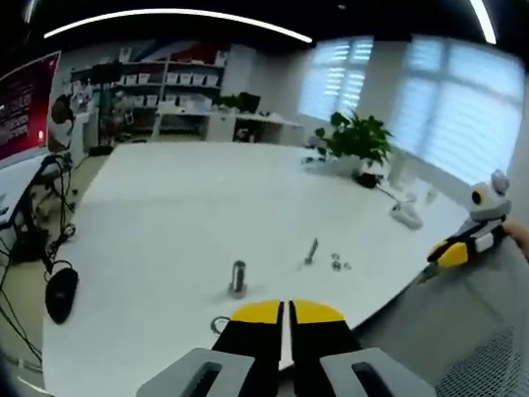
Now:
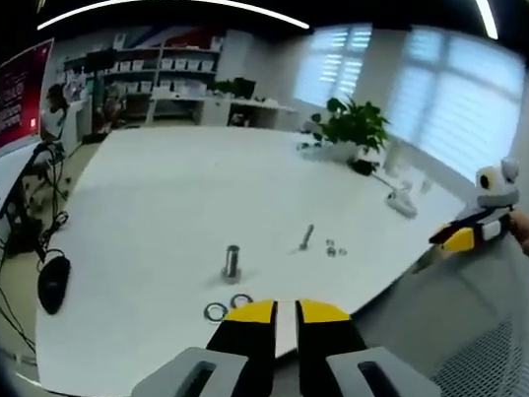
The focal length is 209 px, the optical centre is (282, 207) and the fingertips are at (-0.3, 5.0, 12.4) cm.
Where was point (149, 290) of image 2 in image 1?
[155, 303]
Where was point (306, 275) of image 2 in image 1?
[312, 289]
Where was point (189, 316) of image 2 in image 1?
[195, 328]
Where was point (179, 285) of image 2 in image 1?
[186, 299]
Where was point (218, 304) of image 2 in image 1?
[224, 317]
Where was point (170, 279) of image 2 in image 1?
[177, 293]
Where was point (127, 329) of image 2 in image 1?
[133, 340]
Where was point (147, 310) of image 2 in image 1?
[153, 323]
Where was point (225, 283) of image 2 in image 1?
[231, 298]
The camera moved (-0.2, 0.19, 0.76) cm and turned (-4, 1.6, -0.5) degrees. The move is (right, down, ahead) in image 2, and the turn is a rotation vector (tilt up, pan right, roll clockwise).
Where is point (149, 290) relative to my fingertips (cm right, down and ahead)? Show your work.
In image 1: (155, 303)
Lens distortion: too large to triangulate
Estimated depth ≈ 25.8 cm
Right of the camera ≈ -20.8 cm
Down from the camera ≈ 12.8 cm
From the fingertips = (right, down, depth) - fingertips = (-20.8, 12.8, 25.8) - (-0.3, 5.0, 12.4) = (-20.5, 7.8, 13.4) cm
Between the fingers? no
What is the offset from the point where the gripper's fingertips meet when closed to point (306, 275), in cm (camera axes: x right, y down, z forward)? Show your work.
In image 1: (312, 289)
Lens distortion: small
Without the rotation = (312, 289) rotated by (4, -1.6, 0.5) degrees = (305, 273)
Disparity in y = 273 - 275 = -2 px, too small to triangulate
Estimated depth ≈ 37.1 cm
Right of the camera ≈ 4.4 cm
Down from the camera ≈ 12.5 cm
From the fingertips = (right, down, depth) - fingertips = (4.4, 12.5, 37.1) - (-0.3, 5.0, 12.4) = (4.7, 7.5, 24.7) cm
Between the fingers? no
